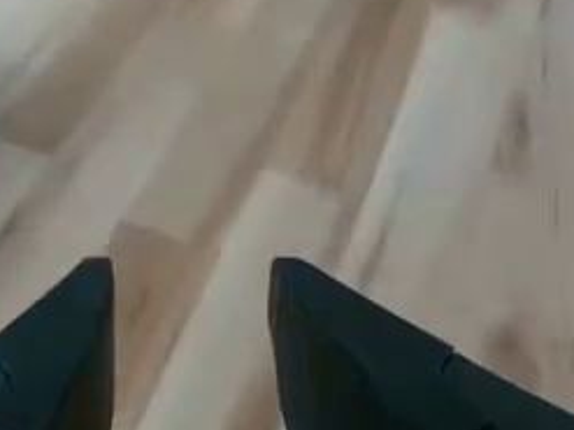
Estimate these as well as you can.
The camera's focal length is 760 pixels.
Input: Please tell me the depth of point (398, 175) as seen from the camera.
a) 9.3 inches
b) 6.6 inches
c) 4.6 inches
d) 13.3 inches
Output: d
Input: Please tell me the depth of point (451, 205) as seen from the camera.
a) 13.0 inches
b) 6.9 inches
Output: a
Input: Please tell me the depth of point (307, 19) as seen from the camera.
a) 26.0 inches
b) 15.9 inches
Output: b
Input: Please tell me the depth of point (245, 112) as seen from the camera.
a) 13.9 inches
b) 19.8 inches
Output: a
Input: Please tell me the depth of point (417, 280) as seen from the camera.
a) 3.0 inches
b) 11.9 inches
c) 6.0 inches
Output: b
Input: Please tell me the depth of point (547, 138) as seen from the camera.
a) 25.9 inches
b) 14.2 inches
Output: b
